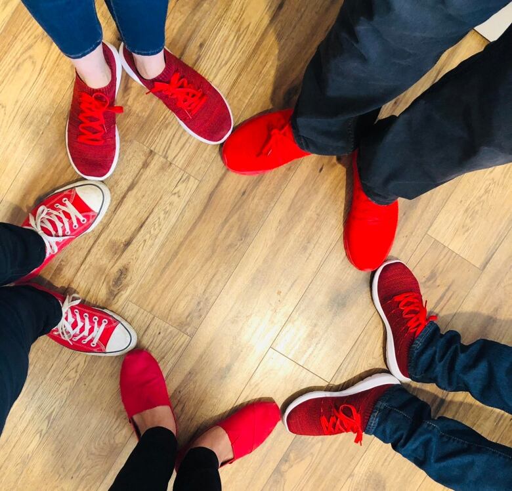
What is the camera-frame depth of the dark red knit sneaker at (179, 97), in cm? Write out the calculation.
Edge pixels: (123, 44), (223, 142)
Actual size parallel to the image plane ≈ 32.3 cm
Apparent size = √((223 − 123)² + (142 − 44)²) = 140 px
Focal length ≈ 420 px
Distance = focal length × actual size ÷ apparent size = 420 × 32.3 ÷ 140 = 96.9 cm
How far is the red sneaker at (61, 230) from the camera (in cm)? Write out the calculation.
Edge pixels: (24, 276), (107, 209)
Actual size parallel to the image plane ≈ 24.4 cm
Apparent size = √((107 − 24)² + (276 − 209)²) = 107 px
Distance = focal length × actual size ÷ apparent size = 420 × 24.4 ÷ 107 = 95.8 cm
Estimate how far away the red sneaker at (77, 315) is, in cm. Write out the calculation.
Edge pixels: (32, 286), (136, 336)
Actual size parallel to the image plane ≈ 27.1 cm
Apparent size = √((136 − 32)² + (336 − 286)²) = 115 px
Distance = focal length × actual size ÷ apparent size = 420 × 27.1 ÷ 115 = 99.0 cm
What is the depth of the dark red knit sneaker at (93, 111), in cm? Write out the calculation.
Edge pixels: (103, 42), (93, 180)
Actual size parallel to the image plane ≈ 31.1 cm
Apparent size = √((103 − 93)² + (180 − 42)²) = 138 px
Distance = focal length × actual size ÷ apparent size = 420 × 31.1 ÷ 138 = 94.7 cm
